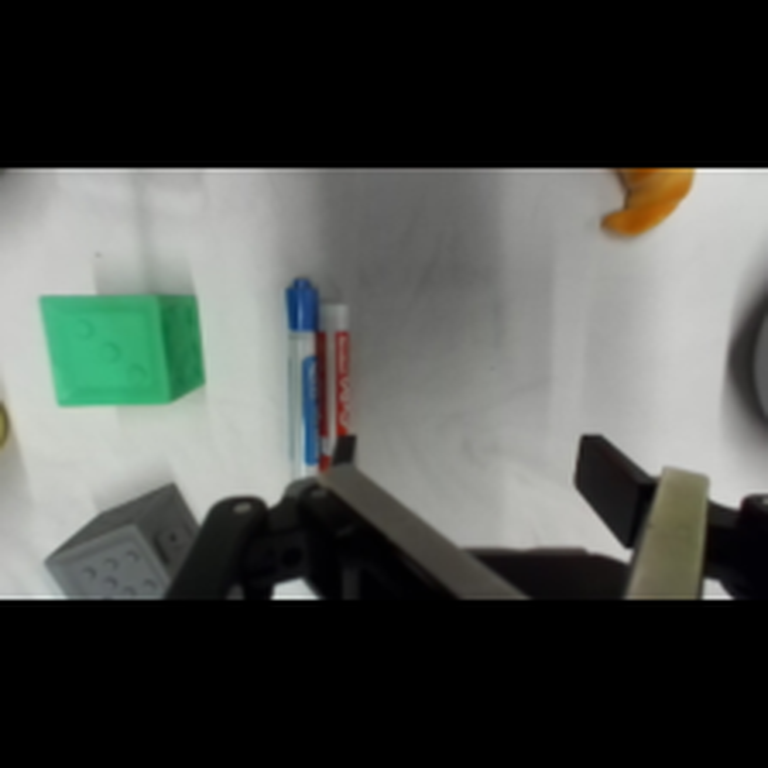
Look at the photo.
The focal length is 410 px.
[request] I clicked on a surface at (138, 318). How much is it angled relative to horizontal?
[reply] 3°
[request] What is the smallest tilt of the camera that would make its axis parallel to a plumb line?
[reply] 11°
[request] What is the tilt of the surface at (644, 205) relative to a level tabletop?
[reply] 16°
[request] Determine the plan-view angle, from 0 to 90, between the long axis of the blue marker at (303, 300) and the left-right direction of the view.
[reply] 88°
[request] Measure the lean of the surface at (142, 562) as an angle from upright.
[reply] 88°
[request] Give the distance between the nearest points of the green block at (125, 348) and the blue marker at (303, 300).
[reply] 0.050 metres
